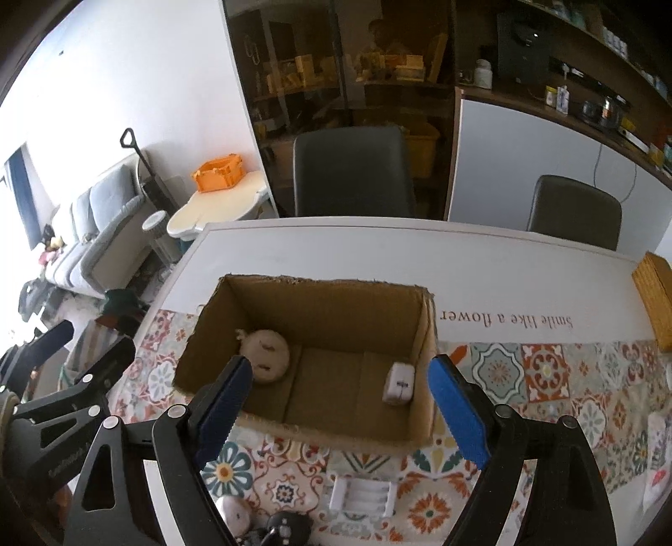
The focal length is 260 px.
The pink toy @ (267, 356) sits 0.312 m from the camera.
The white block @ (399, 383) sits 0.274 m from the camera.
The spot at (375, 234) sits 0.532 m from the camera.
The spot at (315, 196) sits 0.836 m from the camera.
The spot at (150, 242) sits 1.279 m from the camera.
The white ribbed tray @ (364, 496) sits 0.235 m from the camera.
